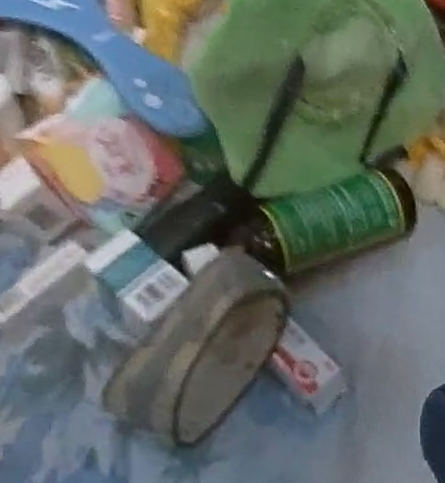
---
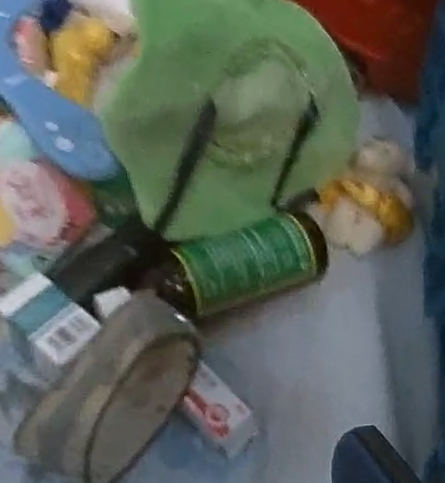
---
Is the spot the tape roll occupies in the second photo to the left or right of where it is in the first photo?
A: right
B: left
B: left
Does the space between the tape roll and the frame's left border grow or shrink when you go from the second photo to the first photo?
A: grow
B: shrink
A: grow
